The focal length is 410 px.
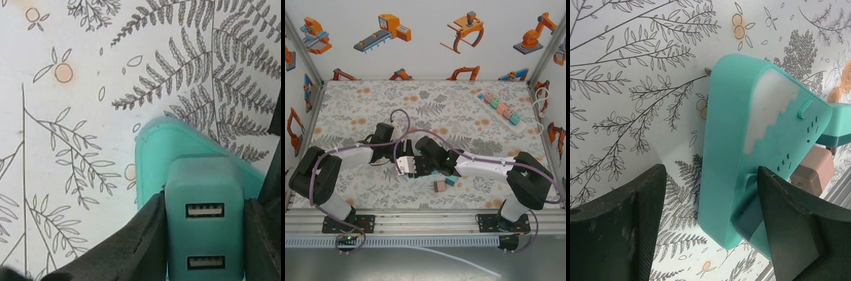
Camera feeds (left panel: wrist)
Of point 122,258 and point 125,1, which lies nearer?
point 122,258

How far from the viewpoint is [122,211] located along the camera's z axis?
207mm

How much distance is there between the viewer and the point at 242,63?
8.23 inches

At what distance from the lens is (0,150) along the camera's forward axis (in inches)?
7.71

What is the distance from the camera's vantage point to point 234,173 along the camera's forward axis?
5.07 inches

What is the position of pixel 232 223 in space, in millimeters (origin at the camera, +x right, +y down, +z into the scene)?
(29, 27, 125)

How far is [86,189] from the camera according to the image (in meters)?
0.203

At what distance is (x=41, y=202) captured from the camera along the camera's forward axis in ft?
0.658

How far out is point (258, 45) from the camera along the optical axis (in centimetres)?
20.9

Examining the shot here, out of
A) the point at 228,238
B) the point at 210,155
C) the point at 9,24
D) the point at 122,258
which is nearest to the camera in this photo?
the point at 122,258

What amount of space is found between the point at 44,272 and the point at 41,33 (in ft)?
0.369

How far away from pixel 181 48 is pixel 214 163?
84 mm

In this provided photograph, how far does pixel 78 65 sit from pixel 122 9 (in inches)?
1.31

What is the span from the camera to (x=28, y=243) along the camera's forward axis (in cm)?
20.2

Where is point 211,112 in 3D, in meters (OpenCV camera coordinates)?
(0.037, -0.014, 0.209)

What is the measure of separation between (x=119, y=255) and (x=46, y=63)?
0.414ft

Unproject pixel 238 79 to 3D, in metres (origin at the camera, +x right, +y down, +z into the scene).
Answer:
(0.052, -0.032, 0.209)

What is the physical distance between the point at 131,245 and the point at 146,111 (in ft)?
0.373

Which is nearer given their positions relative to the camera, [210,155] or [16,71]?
[210,155]

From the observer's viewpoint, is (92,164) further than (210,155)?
Yes

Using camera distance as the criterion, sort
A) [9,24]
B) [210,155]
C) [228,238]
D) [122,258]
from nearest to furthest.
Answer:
1. [122,258]
2. [228,238]
3. [210,155]
4. [9,24]

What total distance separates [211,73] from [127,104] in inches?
1.81

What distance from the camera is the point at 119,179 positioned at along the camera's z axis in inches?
8.08
